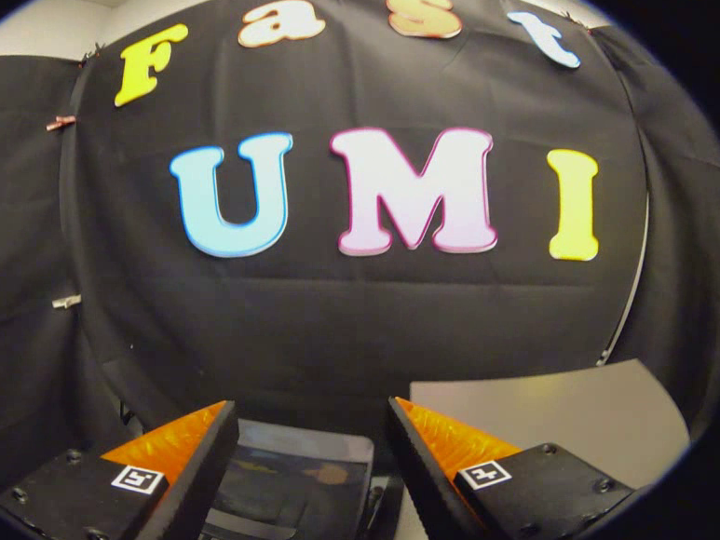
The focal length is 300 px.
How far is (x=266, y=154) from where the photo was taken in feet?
2.052

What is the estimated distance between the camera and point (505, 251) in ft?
2.090

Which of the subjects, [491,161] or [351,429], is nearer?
[491,161]

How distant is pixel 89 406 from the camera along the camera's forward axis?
701 mm

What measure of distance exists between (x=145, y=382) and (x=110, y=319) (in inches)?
11.62

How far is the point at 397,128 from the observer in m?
0.595

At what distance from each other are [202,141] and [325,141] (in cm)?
31.3

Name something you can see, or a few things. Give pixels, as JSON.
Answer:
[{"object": "pale grey tabletop", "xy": [575, 418]}, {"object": "washing machine", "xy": [286, 502]}]

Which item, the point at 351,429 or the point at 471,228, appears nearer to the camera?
the point at 471,228

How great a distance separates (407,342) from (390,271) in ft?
0.663

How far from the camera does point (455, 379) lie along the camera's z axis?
724 mm

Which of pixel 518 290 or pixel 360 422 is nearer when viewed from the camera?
pixel 518 290

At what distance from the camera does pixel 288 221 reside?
0.663 metres

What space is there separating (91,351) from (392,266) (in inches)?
42.09

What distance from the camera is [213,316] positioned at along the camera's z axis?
0.734 metres

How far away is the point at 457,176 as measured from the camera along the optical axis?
24.00 inches

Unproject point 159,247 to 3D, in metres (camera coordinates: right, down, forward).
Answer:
(-0.535, -0.077, 0.695)

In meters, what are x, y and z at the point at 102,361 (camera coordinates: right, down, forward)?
(-0.901, 0.375, 0.752)
